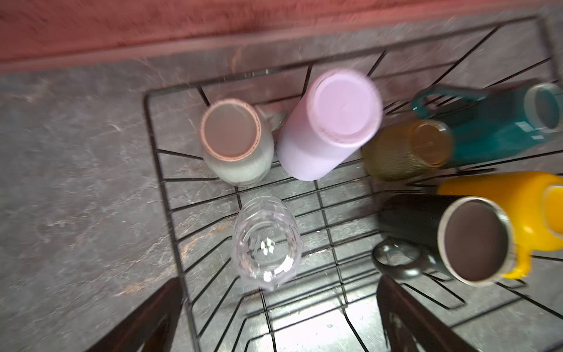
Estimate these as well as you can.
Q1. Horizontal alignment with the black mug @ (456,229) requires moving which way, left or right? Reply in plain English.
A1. For alignment with the black mug @ (456,229), the direction of travel is right.

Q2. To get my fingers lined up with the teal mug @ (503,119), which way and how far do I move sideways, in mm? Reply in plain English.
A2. Relative to the jaws, the side-to-side position of the teal mug @ (503,119) is 227 millimetres to the right.

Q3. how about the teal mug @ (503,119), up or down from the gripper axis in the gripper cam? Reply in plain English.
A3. To be aimed dead at the teal mug @ (503,119), I should move in my camera view up.

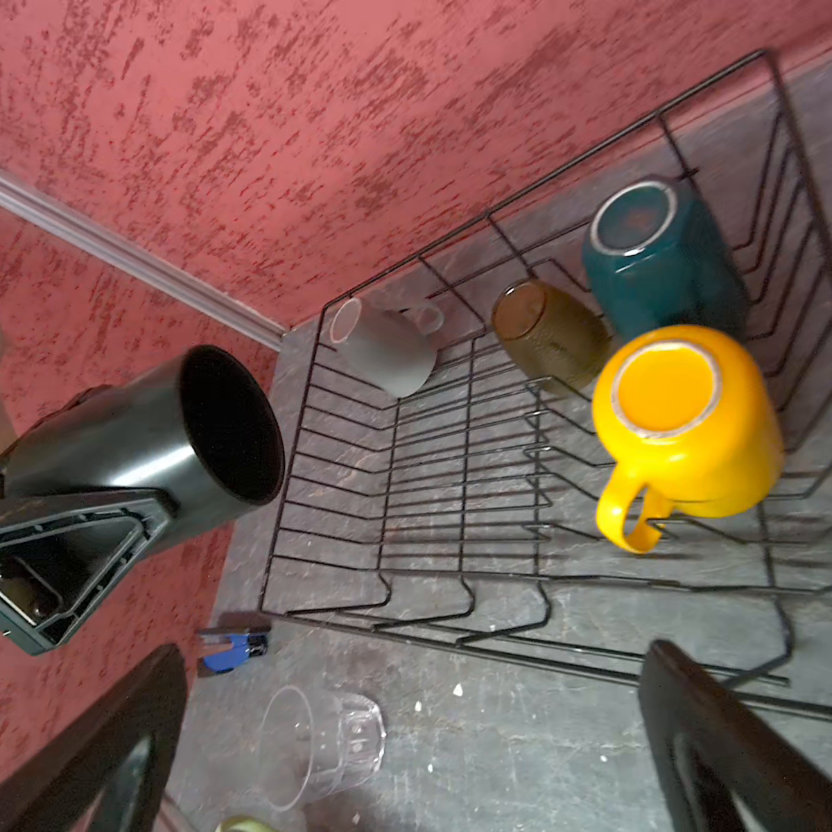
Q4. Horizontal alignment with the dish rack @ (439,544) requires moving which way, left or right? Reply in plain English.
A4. For alignment with the dish rack @ (439,544), the direction of travel is right.

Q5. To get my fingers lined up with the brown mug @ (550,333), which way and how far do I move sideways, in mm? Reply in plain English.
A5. Relative to the jaws, the side-to-side position of the brown mug @ (550,333) is 110 millimetres to the right.

